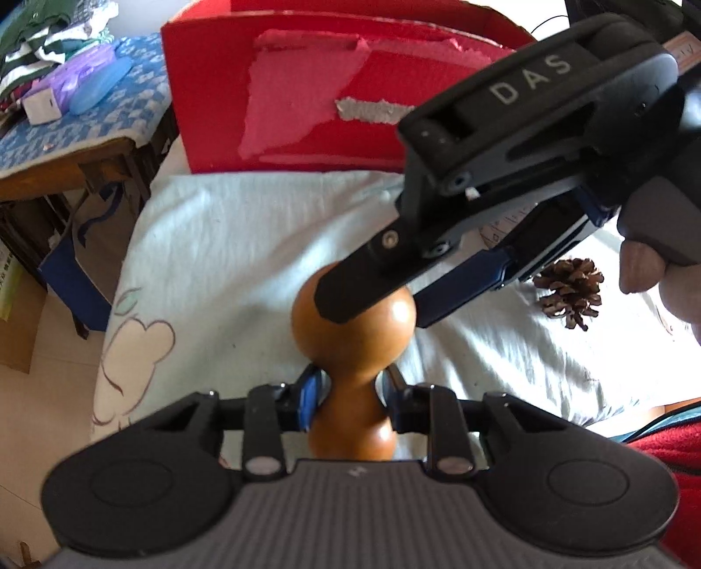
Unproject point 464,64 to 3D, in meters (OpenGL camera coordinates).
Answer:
(0.067, 0.146, -0.165)

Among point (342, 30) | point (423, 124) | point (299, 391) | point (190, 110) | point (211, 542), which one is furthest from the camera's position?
point (190, 110)

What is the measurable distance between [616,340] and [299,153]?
0.307 metres

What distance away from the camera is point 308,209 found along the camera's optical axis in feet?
0.769

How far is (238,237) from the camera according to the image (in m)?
0.216

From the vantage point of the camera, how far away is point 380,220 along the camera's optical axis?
0.779ft

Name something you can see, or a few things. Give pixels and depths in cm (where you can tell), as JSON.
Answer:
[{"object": "tall red box", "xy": [307, 109], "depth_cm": 19.4}, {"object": "pine cone", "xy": [570, 293], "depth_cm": 19.9}, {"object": "white cloth", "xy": [219, 245], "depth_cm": 21.2}, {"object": "side table", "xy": [88, 131]}, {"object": "brown wooden gourd", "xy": [351, 332], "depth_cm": 11.3}]

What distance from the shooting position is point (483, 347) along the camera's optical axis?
19.8cm

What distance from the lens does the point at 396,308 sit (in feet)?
0.387

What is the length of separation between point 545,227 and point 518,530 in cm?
14.0

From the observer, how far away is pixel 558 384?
0.633 ft

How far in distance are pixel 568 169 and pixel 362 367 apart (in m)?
0.099

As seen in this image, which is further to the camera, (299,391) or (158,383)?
(158,383)

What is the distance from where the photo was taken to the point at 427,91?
18.7cm

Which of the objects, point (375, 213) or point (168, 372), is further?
point (375, 213)

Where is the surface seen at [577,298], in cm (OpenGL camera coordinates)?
(15.5, -0.6, -19.5)

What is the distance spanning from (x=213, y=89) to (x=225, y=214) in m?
0.094

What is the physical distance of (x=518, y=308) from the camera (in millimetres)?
214
